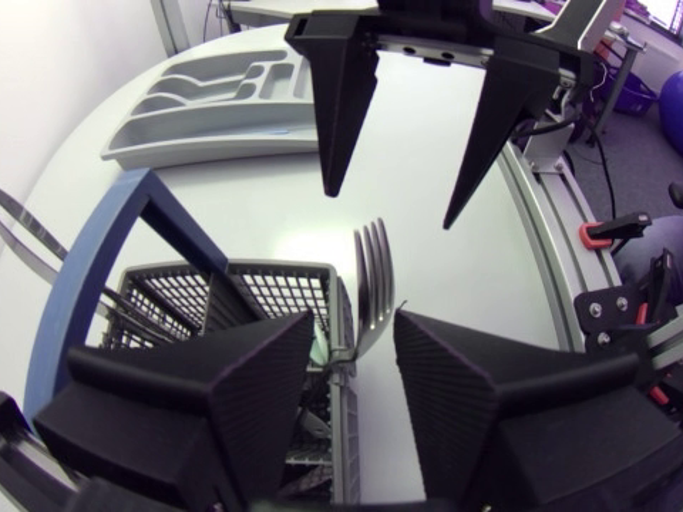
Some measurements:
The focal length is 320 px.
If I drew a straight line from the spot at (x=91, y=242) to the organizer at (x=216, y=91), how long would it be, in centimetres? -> roughly 52.7 cm
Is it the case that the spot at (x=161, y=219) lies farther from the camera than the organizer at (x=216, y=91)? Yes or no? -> no
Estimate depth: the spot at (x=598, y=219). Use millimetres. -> roughly 1152 mm
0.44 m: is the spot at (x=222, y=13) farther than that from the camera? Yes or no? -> yes
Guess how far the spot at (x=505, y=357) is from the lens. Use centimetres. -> roughly 5.1 cm
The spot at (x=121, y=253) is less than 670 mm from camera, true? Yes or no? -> yes
